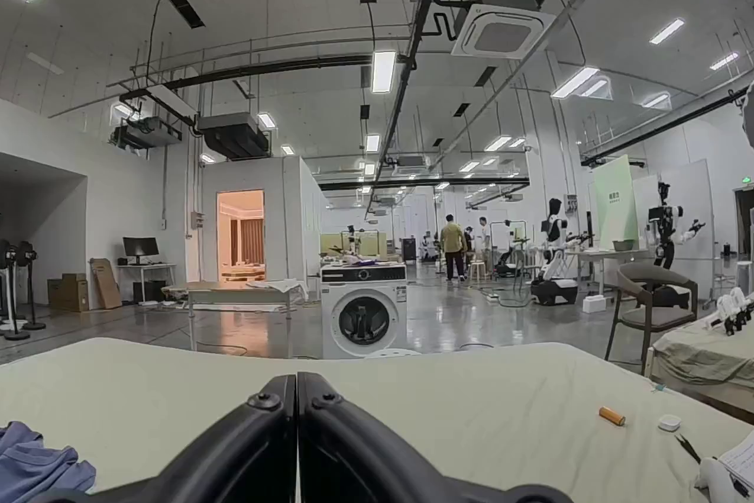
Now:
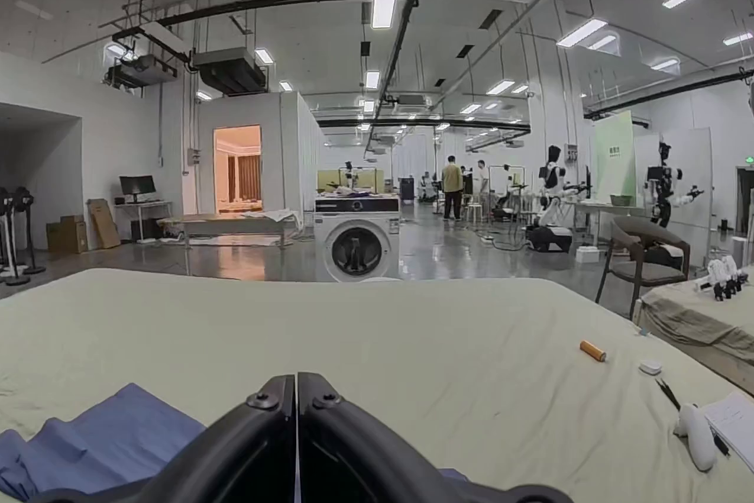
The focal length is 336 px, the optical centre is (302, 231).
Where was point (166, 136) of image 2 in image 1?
[170, 199]
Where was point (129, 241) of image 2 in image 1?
[130, 303]
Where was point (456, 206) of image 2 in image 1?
[458, 264]
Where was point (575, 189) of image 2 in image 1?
[578, 239]
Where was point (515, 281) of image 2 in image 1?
[529, 349]
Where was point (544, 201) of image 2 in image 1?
[547, 254]
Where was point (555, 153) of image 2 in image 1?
[556, 206]
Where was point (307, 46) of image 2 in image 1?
[309, 111]
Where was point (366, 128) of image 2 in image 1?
[367, 191]
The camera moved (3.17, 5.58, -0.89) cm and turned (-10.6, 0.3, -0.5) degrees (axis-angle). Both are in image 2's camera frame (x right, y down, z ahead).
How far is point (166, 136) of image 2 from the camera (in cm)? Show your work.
Match in image 1: (170, 199)
Lens distortion: too large to triangulate
Depth ~ 675.9 cm
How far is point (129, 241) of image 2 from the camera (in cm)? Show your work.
Match in image 1: (130, 303)
Lens distortion: too large to triangulate
Depth ~ 604.6 cm
